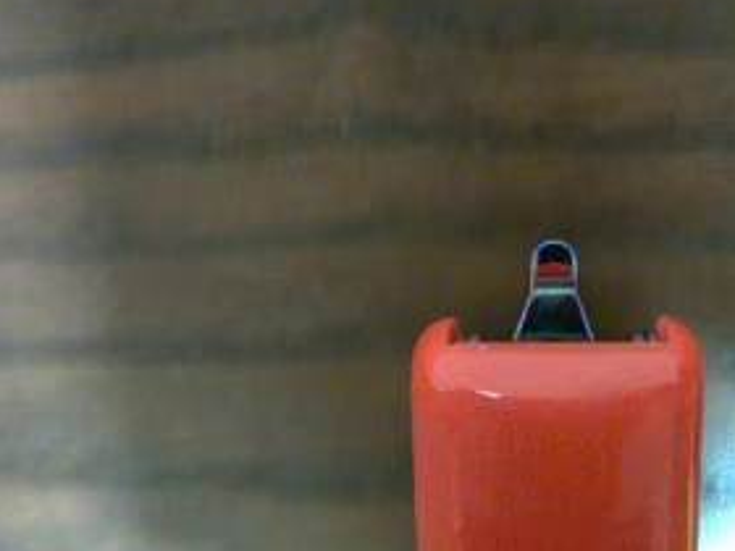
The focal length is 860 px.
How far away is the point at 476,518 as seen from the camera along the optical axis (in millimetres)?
60

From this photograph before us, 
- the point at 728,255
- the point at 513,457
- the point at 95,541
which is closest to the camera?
the point at 513,457

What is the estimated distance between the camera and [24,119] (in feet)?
0.305

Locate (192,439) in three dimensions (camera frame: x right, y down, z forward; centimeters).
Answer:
(-1.8, 1.8, 9.8)

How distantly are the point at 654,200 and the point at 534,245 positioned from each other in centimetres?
1.3

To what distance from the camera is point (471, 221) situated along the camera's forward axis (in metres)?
0.086

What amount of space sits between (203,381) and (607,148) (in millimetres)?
49

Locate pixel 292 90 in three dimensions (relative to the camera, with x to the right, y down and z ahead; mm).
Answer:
(-7, -18, 87)

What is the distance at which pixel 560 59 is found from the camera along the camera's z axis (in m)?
0.081

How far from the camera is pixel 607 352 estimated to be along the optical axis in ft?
0.199

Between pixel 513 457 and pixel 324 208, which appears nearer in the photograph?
pixel 513 457

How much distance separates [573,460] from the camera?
5.9cm

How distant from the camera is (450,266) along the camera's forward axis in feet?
0.288

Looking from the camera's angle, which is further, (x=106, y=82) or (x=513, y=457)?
(x=106, y=82)

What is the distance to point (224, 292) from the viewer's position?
0.306ft

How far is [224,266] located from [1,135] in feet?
0.082

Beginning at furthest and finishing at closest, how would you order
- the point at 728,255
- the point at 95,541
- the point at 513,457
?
the point at 95,541 > the point at 728,255 > the point at 513,457

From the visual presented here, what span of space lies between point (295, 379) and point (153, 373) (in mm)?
15

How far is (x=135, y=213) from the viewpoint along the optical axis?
9.3 cm

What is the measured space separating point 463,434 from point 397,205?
33mm

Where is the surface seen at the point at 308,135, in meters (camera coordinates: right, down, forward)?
(-0.005, -0.014, 0.088)
